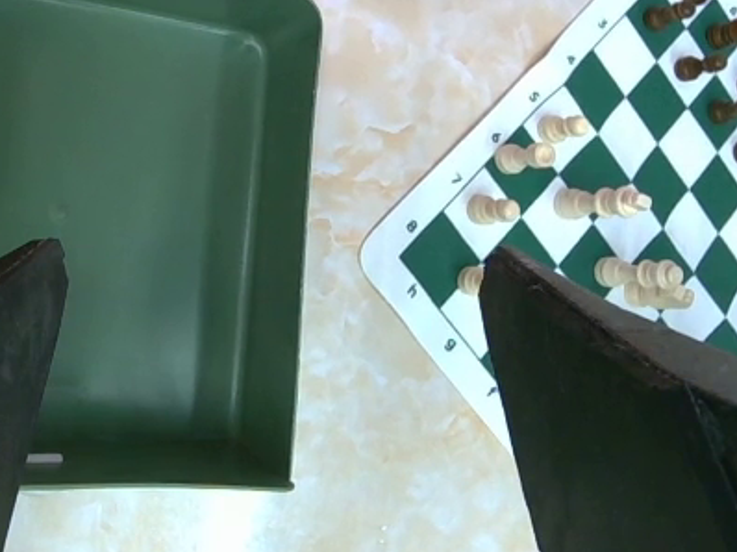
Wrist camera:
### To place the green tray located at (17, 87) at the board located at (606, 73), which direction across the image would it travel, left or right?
right

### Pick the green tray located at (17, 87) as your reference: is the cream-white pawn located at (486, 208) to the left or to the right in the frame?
right

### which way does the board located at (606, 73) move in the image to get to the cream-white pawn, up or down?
down

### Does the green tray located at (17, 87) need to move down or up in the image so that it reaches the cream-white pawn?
down

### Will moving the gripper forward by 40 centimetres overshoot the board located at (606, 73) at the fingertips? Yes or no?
Yes

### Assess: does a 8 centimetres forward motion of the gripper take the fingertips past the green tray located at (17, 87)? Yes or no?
No

